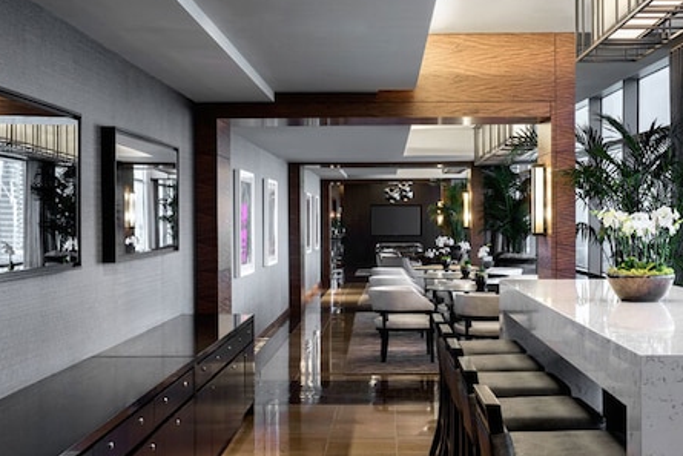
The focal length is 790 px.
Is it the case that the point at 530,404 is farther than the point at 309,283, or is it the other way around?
the point at 309,283

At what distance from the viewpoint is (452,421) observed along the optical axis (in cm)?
387

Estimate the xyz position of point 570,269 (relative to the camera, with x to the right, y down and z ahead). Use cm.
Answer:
(181, 33, 622)

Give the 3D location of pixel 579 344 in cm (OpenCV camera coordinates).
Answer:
(90, 44, 298)

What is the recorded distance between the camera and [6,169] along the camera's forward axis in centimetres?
317

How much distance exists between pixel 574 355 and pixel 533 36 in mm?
3708

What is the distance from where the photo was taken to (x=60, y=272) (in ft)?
12.5

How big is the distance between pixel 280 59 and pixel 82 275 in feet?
6.25

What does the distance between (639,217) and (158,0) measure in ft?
8.08

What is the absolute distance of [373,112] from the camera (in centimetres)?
630

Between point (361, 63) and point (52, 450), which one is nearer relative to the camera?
point (52, 450)

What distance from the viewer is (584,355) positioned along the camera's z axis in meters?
2.90

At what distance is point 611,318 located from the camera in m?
3.09

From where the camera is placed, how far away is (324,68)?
540 cm

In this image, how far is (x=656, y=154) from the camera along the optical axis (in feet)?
21.7

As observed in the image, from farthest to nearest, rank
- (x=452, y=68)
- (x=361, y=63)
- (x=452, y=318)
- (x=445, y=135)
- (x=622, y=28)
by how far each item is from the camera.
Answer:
(x=445, y=135) > (x=452, y=318) > (x=452, y=68) > (x=361, y=63) > (x=622, y=28)

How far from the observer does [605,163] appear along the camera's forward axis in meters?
7.34

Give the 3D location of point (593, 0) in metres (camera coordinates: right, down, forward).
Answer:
(1.43, -1.29, 4.47)

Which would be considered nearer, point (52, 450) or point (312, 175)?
point (52, 450)

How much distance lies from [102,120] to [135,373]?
1491mm

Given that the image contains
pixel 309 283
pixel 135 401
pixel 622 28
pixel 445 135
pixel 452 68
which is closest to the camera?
pixel 135 401

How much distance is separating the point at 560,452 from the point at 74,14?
112 inches

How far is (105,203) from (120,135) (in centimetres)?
39
